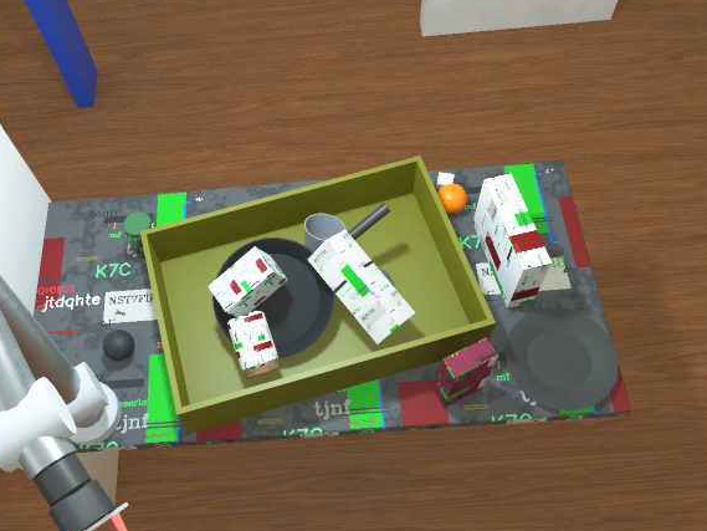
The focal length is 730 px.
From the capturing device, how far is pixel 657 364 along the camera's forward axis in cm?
213.9

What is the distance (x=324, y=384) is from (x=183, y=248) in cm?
43.9

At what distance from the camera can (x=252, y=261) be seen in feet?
4.456

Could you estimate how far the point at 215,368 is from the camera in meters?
1.433

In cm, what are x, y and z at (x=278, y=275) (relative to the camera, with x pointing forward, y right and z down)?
(137.2, -14.2, 1.9)

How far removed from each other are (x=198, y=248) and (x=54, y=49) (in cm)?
125.0

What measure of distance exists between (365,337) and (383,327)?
10.7cm

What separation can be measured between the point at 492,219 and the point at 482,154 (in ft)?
3.574

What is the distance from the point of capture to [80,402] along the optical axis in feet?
4.111

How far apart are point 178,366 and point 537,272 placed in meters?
0.702

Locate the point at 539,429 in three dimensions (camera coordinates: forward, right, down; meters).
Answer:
(2.048, 0.511, 0.453)

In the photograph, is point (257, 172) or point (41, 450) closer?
point (41, 450)

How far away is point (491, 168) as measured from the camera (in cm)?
166.4

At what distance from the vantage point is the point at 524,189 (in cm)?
163.6

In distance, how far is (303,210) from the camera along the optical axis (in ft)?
5.099

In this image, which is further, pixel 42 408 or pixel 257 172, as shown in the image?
pixel 257 172

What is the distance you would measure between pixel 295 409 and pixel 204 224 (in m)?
0.421

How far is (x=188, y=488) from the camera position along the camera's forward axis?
1.965m

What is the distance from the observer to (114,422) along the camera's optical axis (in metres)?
1.358

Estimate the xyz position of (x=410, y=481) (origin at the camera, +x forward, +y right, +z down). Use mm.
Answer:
(1978, 153, 584)
